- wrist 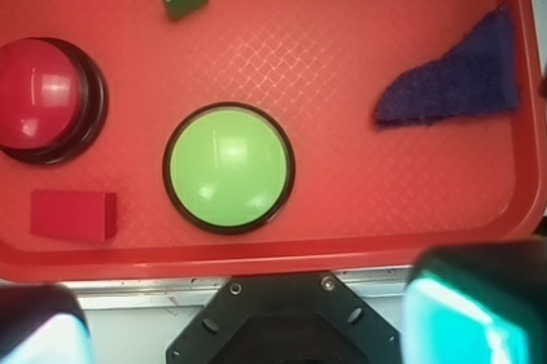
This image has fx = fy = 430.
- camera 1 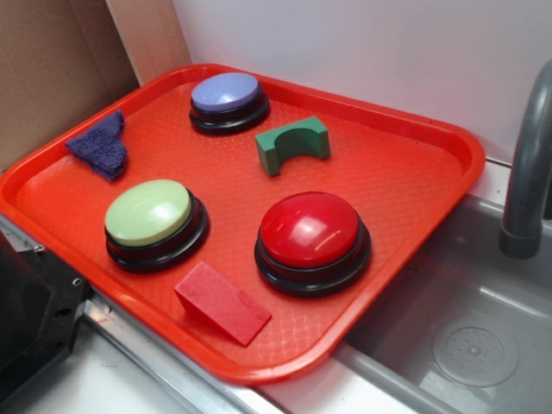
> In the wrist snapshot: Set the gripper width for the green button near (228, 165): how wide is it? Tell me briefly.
Probably around 80 millimetres.
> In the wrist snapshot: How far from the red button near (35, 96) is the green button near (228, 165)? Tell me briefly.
That's roughly 129 millimetres.
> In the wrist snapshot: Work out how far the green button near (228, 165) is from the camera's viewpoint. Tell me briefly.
The depth is 263 millimetres.
